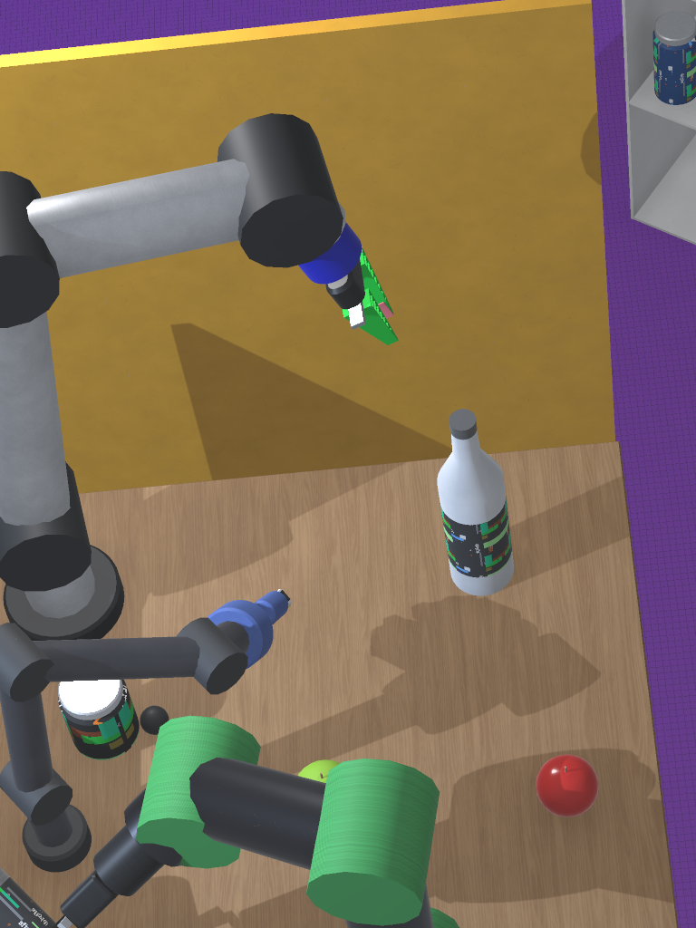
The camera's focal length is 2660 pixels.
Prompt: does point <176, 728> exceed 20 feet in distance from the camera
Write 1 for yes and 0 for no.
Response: 0

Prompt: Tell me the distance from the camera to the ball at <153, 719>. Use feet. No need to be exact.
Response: 10

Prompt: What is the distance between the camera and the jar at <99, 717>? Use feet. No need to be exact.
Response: 10

